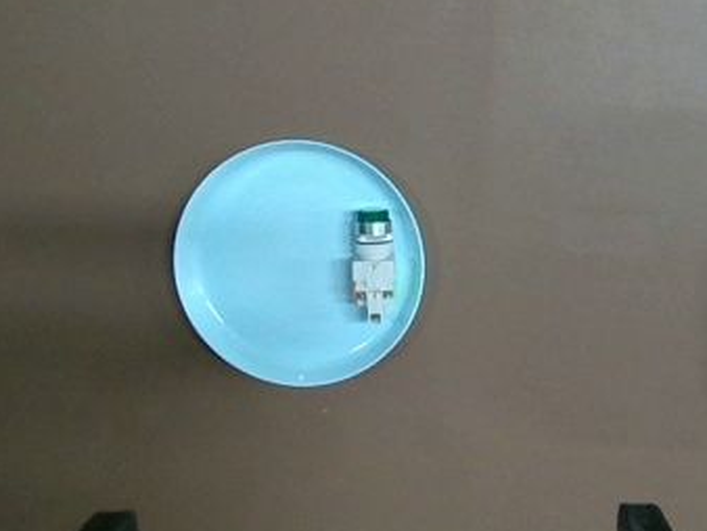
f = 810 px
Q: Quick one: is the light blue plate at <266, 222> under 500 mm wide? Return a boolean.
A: True
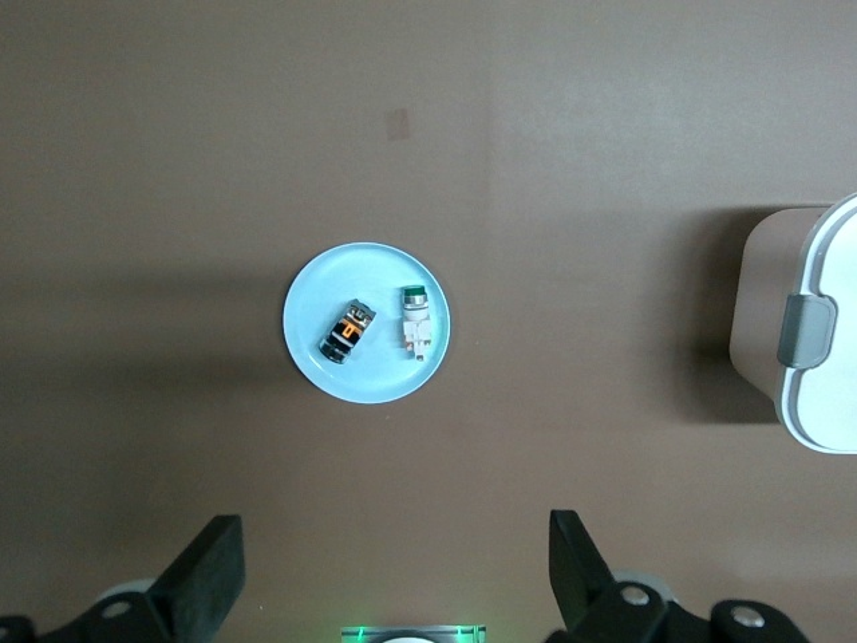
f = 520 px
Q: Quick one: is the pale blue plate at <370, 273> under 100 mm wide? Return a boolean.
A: False
